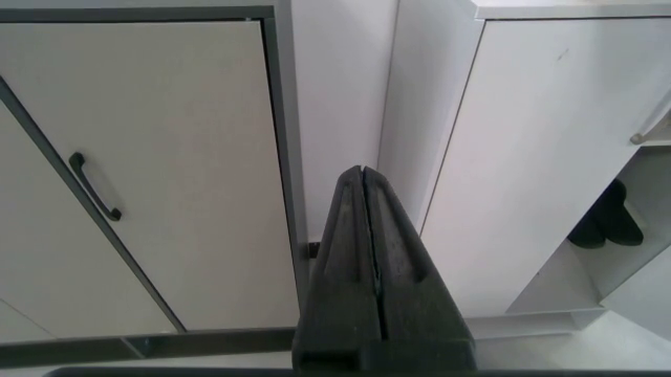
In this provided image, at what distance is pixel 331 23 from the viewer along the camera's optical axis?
52.7 centimetres

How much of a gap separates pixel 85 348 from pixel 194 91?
0.737m

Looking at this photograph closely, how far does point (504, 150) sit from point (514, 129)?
0.094ft

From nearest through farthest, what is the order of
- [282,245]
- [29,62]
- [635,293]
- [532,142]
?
1. [29,62]
2. [532,142]
3. [282,245]
4. [635,293]

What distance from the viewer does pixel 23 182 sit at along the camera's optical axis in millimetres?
370

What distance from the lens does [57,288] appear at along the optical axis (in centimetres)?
53.2

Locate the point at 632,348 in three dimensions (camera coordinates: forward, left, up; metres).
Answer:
(0.815, -0.718, -0.369)

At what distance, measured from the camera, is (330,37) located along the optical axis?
54.3 centimetres

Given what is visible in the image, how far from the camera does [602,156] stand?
39.6cm

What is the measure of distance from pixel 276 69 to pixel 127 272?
401 mm

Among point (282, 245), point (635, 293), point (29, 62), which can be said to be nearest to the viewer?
point (29, 62)

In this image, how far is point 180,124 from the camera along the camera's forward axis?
322mm

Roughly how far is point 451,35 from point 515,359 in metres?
0.783

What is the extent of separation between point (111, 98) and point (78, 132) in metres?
0.059

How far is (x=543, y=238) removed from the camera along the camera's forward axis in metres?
0.517

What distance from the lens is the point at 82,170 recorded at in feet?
1.184

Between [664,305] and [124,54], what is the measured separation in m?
0.932

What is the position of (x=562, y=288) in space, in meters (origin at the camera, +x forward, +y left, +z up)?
(0.760, -0.513, -0.212)

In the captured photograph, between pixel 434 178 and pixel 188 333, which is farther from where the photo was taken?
pixel 188 333

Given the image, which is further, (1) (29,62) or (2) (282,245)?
(2) (282,245)

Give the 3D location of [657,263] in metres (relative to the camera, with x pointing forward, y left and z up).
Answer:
(0.605, -0.578, -0.124)

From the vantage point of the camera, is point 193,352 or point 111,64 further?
point 193,352

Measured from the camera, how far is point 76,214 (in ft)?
1.335
